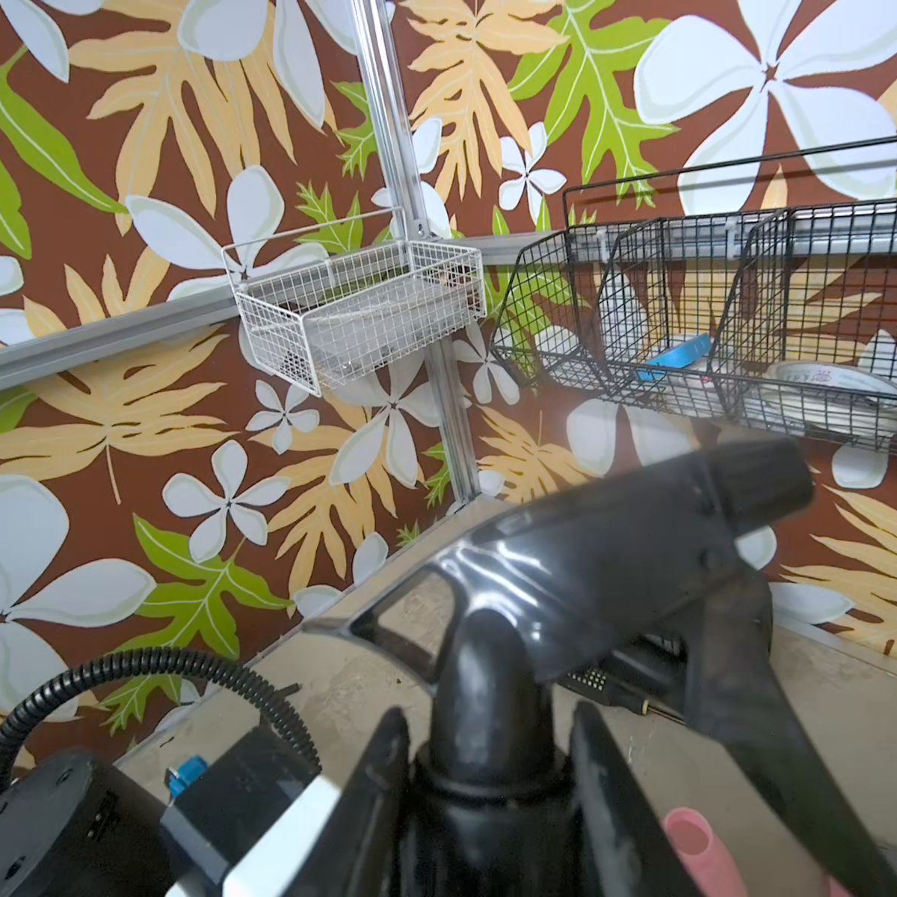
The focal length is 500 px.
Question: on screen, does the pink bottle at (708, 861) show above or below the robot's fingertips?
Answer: Below.

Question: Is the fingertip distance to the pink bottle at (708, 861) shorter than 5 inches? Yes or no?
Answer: No.

